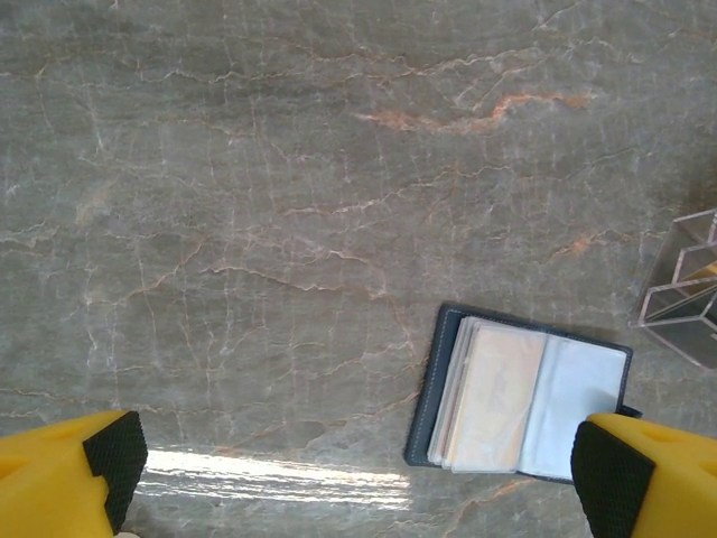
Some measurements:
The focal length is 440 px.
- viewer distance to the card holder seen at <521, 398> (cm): 29
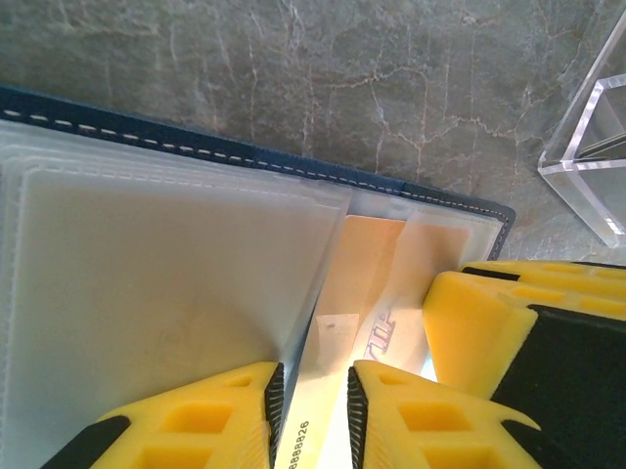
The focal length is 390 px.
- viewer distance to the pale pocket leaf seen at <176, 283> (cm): 7
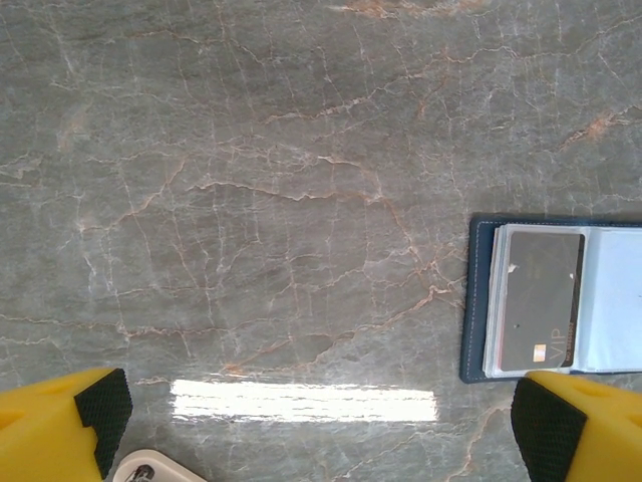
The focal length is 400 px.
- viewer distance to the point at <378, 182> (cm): 22
